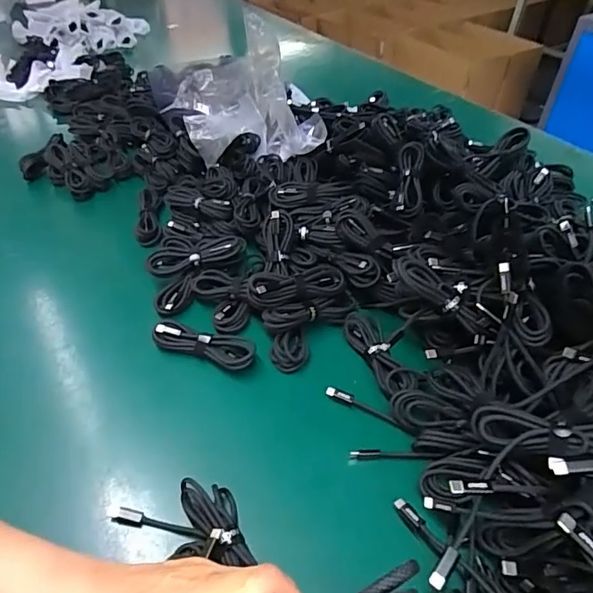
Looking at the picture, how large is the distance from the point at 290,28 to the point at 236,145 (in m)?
0.799

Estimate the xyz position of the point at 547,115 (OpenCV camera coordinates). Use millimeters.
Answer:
(1175, -849, 2199)

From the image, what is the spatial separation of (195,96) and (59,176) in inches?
9.83

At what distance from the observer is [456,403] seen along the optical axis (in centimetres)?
41.5

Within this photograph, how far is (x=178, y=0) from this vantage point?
1.677 metres

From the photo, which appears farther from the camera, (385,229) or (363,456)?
(385,229)

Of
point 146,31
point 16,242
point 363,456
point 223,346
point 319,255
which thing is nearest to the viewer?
point 363,456

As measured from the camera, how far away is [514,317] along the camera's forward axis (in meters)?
0.383

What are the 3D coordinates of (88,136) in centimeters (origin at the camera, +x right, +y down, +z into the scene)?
(-34.9, -26.9, 78.0)

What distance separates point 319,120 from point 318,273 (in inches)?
12.02

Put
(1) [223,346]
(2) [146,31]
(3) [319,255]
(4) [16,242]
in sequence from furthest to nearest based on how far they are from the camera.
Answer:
(2) [146,31], (4) [16,242], (3) [319,255], (1) [223,346]

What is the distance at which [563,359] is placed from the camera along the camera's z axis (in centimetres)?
36.9

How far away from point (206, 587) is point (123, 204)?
2.183ft

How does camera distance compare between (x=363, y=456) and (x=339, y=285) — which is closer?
(x=363, y=456)

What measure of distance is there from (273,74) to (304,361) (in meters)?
0.442

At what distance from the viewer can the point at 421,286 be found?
419 mm

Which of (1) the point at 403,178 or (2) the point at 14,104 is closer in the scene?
(1) the point at 403,178

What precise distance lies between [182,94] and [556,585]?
2.560ft

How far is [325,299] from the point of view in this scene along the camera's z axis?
51.2 cm

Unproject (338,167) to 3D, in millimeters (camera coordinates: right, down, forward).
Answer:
(60, -185, 666)

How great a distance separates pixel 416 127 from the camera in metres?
0.635

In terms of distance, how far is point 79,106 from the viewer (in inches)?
34.11

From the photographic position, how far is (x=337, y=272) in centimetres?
52.1
